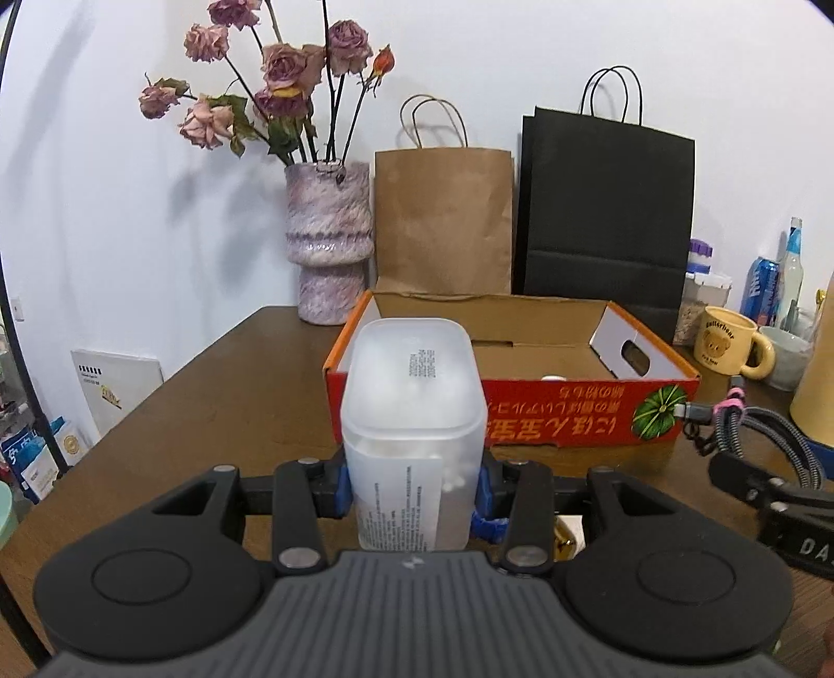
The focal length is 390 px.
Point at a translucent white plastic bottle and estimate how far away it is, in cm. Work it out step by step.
Position in the image: (412, 406)
Edges: (343, 434), (484, 434)
Size in the image = 484 - 343 = 141 px
Real size: about 3.8 cm
Depth = focal length * real size / size in the image = 390 * 3.8 / 141 = 10.5 cm
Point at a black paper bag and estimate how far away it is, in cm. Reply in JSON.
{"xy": [612, 189], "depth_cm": 44.6}
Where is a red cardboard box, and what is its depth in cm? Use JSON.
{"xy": [618, 394], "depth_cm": 28.5}
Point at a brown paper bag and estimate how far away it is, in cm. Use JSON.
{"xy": [441, 203], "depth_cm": 53.3}
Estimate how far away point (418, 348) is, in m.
0.12
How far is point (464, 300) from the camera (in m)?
0.49
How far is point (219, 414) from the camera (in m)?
0.35
